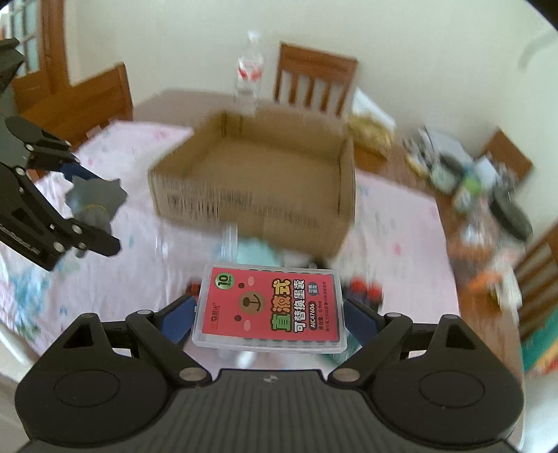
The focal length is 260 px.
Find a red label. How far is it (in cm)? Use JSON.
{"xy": [248, 304], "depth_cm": 13.6}
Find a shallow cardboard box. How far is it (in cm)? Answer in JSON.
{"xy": [276, 173], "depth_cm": 42.2}
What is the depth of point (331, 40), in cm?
96.7
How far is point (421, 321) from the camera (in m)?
0.28
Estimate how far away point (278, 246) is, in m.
0.32
